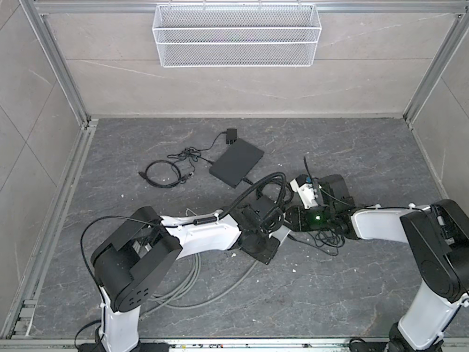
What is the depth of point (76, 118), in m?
1.240
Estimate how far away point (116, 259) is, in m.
0.497
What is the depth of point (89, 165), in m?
1.102
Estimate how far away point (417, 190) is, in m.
1.046
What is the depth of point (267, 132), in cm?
119.3
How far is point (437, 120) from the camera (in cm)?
114.6
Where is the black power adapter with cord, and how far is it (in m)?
(231, 134), 1.172 m
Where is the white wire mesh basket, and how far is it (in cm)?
(266, 37), 90.9 cm
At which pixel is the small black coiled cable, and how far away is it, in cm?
(143, 173), 106.6 cm
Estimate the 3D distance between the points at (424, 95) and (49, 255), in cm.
127.4
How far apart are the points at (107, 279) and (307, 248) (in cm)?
58.1
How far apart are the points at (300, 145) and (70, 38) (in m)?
0.800
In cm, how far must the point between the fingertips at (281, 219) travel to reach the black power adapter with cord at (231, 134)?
35.4
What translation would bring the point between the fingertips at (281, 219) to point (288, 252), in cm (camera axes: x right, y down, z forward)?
1.2, 7.9, -3.8
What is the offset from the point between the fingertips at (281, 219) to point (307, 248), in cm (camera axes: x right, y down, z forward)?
6.4, 7.0, -3.9
